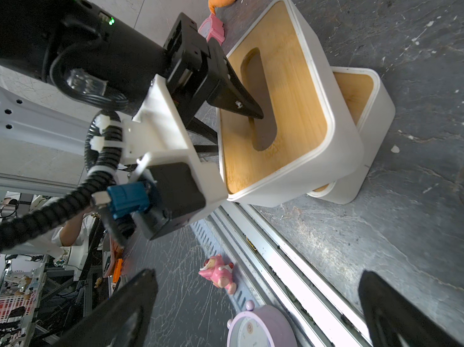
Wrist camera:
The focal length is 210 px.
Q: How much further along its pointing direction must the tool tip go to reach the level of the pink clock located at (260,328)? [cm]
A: 7
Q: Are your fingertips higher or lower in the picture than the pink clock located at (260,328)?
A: higher
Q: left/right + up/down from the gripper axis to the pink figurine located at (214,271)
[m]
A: left 0.07; down 0.19
